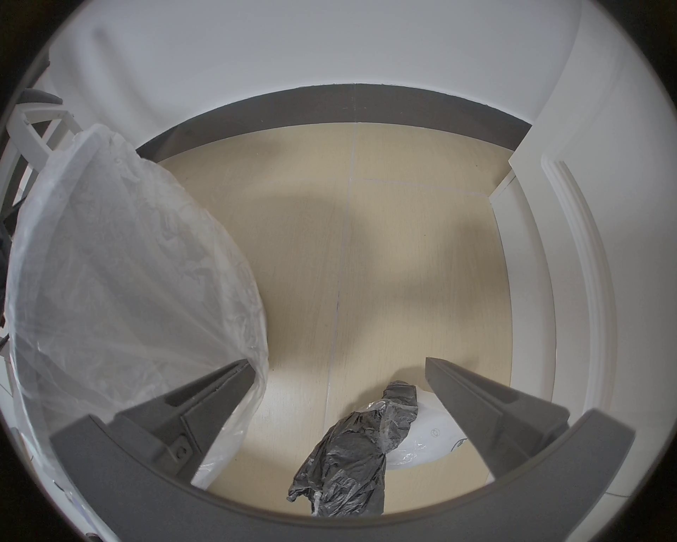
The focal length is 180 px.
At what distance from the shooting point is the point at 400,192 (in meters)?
0.282

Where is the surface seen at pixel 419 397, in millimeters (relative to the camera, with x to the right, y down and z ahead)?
(81, 126, 153)

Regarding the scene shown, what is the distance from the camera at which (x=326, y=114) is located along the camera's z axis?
1.111ft

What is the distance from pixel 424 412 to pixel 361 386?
8.6cm

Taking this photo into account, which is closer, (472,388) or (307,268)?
(472,388)

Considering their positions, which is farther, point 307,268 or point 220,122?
point 220,122

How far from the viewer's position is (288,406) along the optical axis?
0.200 metres

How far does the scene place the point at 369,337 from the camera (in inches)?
8.68

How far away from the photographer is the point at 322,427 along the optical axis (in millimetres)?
189

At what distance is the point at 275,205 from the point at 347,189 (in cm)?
12.6

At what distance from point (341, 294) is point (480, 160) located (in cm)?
41.8

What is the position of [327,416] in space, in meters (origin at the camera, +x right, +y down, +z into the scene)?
(-0.014, 0.181, 0.193)

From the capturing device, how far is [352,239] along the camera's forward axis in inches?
10.33

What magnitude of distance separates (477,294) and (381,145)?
32.7 cm

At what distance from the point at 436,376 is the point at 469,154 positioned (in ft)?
1.485

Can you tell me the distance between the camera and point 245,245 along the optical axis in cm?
27.5

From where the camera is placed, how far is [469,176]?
0.286 metres

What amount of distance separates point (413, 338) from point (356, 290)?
3.83 inches

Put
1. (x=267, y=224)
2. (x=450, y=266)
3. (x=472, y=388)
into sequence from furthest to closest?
(x=267, y=224), (x=450, y=266), (x=472, y=388)

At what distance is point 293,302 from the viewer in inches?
9.51

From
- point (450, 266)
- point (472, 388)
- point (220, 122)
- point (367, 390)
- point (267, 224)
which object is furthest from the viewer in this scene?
point (220, 122)

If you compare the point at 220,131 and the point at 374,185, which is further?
the point at 220,131

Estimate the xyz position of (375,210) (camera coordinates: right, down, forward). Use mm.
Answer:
(57, -95, 274)
